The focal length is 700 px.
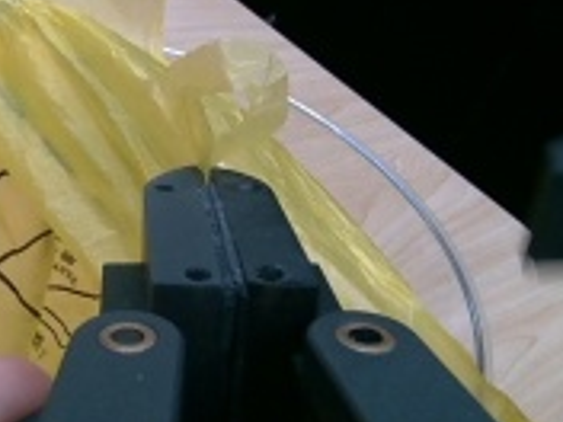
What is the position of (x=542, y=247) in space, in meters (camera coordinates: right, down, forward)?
(0.048, 0.007, 0.143)

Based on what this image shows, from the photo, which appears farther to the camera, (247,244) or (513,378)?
(513,378)

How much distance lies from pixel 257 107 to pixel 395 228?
35.3 cm

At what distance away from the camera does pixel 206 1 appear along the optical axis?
671mm

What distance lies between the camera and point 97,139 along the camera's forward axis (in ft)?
0.489

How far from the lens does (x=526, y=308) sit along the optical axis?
0.471 metres

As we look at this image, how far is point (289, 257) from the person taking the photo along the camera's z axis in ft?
0.293

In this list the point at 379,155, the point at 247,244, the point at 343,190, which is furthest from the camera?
the point at 379,155

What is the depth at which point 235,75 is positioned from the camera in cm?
14.1

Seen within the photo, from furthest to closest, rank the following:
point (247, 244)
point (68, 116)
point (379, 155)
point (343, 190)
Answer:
1. point (379, 155)
2. point (343, 190)
3. point (68, 116)
4. point (247, 244)

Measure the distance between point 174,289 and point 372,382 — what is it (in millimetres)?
25

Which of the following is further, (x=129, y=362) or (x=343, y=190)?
(x=343, y=190)

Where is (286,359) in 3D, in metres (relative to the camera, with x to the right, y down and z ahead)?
(0.000, 0.018, 0.085)

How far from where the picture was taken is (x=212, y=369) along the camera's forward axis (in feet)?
0.274

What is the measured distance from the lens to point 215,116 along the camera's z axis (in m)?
0.140

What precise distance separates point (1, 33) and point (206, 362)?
107 mm

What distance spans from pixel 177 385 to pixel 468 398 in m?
0.026

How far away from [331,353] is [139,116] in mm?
94

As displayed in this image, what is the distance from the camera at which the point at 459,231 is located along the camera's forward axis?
51.4 cm

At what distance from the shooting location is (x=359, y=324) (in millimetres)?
78

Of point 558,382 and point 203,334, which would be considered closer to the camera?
point 203,334

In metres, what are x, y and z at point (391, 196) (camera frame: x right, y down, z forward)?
(0.075, -0.011, 0.517)

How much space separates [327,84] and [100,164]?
49.1cm
